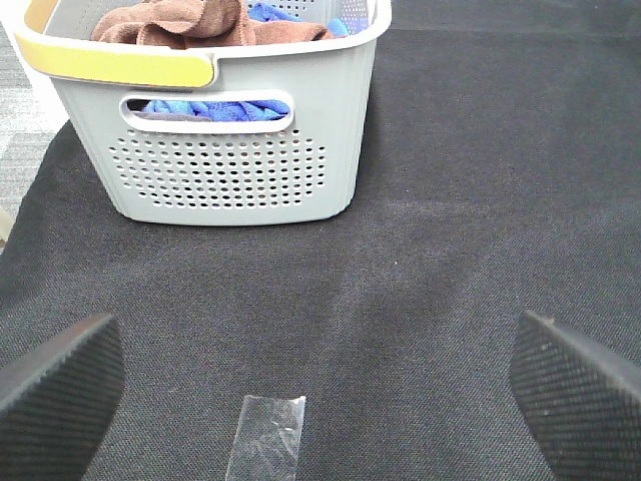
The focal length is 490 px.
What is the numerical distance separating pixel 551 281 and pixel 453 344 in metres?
0.112

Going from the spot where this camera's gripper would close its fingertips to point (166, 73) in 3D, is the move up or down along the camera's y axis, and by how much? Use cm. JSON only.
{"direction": "up", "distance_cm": 12.5}

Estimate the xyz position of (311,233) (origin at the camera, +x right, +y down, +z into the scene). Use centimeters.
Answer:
(-0.6, 1.4, 46.2)

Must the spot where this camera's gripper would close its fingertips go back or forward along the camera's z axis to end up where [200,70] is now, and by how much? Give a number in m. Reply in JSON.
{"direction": "forward", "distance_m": 0.197}

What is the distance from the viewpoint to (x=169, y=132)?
0.365m

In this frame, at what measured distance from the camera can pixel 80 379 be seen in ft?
0.328

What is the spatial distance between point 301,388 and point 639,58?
633mm

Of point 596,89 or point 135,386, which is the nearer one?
point 135,386

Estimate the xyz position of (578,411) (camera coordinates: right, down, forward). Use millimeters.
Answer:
(50, 37, 96)

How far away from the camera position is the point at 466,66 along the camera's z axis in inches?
25.59

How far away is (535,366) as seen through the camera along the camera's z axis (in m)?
0.111

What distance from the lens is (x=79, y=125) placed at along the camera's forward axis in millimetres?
370

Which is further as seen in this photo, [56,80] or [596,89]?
[596,89]

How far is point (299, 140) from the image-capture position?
38.5 cm

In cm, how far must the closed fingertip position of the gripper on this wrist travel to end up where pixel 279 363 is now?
26.8

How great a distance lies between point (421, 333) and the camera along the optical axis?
1.290 ft

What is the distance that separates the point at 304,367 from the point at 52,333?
196 mm

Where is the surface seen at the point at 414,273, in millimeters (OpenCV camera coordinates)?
(84, 48, 433)

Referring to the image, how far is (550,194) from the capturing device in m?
0.497

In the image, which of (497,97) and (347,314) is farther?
(497,97)

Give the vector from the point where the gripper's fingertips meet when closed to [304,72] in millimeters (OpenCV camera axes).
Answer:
(-9, -130, 213)

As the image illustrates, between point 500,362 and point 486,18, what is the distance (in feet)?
1.810

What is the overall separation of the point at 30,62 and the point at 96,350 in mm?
286

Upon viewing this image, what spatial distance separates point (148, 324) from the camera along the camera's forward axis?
0.394 m
